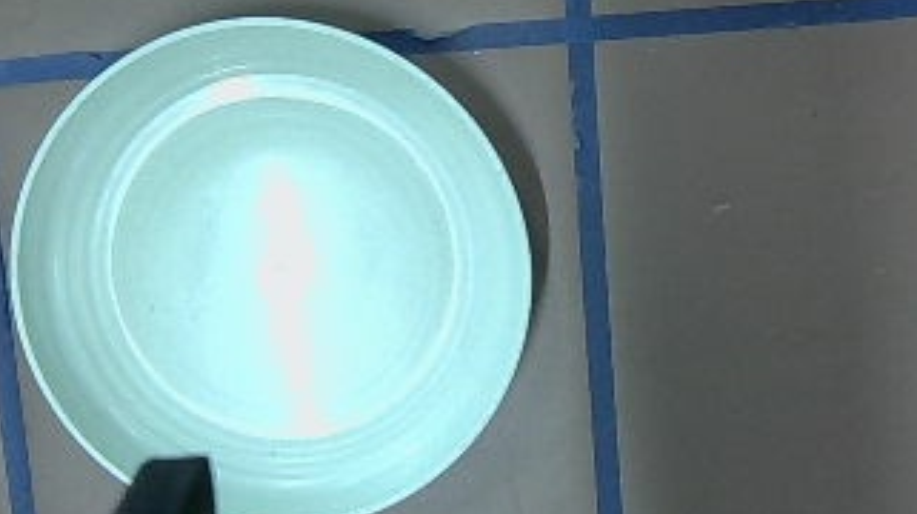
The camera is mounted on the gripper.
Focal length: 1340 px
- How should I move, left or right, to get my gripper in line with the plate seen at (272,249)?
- From what I can see, left.
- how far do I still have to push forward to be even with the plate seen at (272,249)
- Roughly 35 cm.
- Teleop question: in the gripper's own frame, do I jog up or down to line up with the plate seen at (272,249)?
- Move the gripper down.
